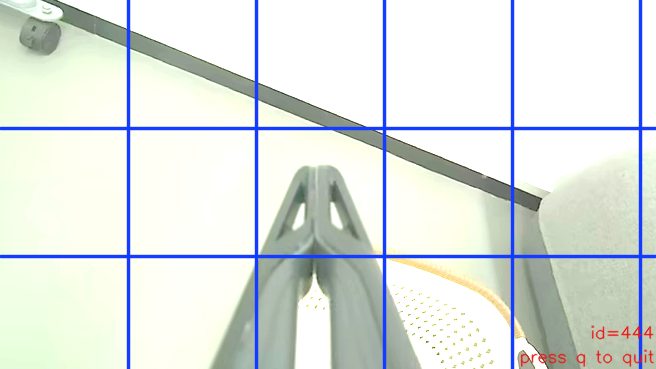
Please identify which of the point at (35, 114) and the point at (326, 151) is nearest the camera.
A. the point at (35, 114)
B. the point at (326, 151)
A
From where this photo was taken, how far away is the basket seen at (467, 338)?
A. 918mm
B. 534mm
B
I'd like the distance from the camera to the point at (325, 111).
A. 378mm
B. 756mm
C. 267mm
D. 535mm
B
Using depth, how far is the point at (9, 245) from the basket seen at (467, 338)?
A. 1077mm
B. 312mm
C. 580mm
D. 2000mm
C
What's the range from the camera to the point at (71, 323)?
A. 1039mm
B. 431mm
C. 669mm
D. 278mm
B
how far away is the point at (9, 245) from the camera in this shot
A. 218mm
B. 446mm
B
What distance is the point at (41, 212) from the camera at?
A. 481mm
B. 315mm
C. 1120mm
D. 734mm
A
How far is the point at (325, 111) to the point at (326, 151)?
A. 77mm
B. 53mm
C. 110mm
A
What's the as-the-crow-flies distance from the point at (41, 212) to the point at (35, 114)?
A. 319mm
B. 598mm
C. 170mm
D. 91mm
C
